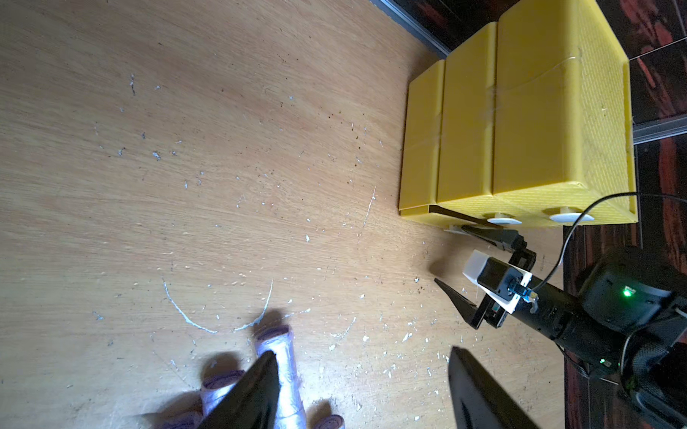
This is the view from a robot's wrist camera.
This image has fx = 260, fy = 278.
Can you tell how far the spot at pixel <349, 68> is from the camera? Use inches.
14.5 in
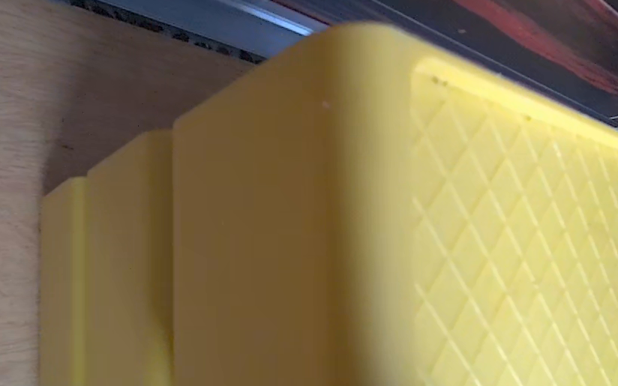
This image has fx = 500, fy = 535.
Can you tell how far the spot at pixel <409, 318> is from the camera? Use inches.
3.3 in
